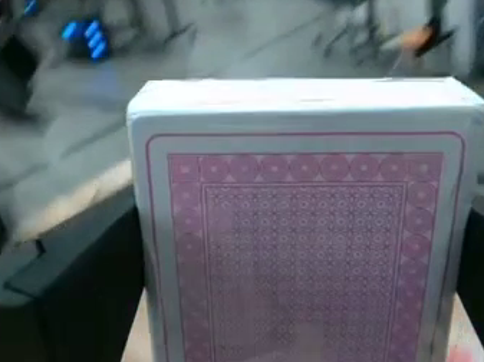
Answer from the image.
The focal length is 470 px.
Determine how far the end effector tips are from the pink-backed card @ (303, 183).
2.1 centimetres
